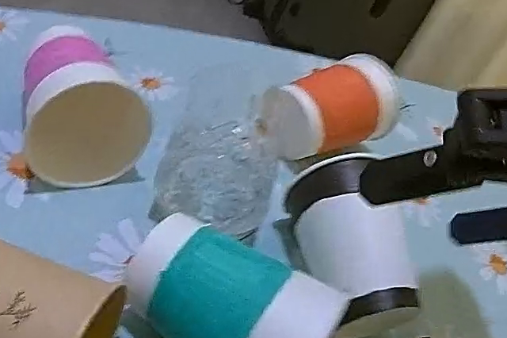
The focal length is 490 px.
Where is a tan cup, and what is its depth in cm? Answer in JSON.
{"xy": [9, 311], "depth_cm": 16.8}
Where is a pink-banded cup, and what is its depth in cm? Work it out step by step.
Position in the image: (81, 117)
Edges: (23, 107), (149, 108)
Size in pixels = sqrt((149 - 23)**2 + (108 - 107)**2) = 126 px
True size ~ 6.9 cm
Depth = focal length * true size / size in pixels = 490 * 6.9 / 126 = 26.8 cm
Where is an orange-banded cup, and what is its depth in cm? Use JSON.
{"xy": [334, 106], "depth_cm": 33.4}
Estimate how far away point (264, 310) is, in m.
0.199
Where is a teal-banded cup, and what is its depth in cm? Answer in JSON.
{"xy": [231, 316], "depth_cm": 20.1}
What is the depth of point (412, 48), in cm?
118.7
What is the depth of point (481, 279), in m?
0.351
